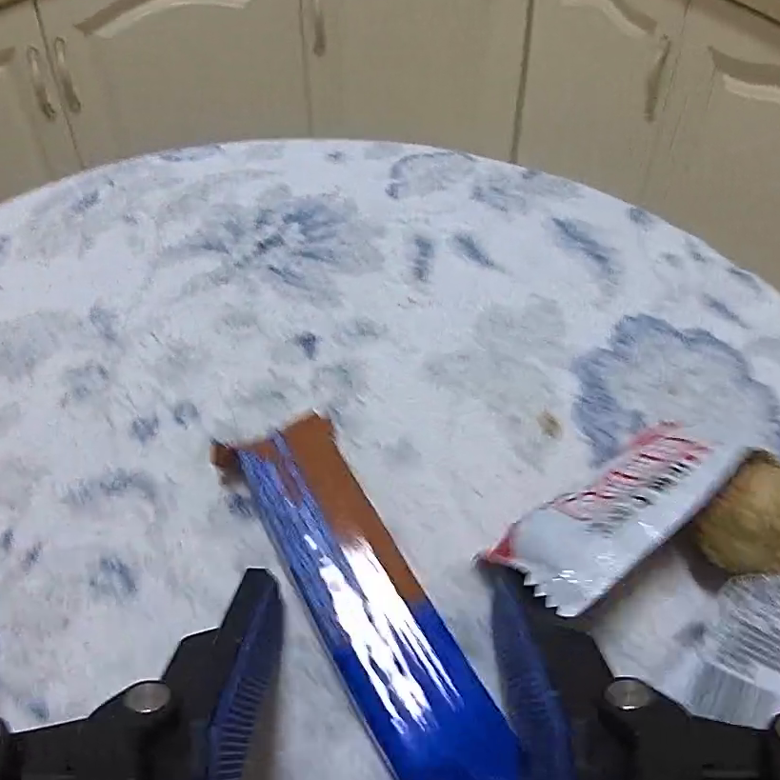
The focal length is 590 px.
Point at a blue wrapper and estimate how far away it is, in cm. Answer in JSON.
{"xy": [450, 750], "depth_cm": 9.7}
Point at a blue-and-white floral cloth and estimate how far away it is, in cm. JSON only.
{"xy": [37, 380], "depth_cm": 16.6}
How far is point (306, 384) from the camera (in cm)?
16.1
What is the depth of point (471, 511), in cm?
13.7
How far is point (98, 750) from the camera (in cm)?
6.4
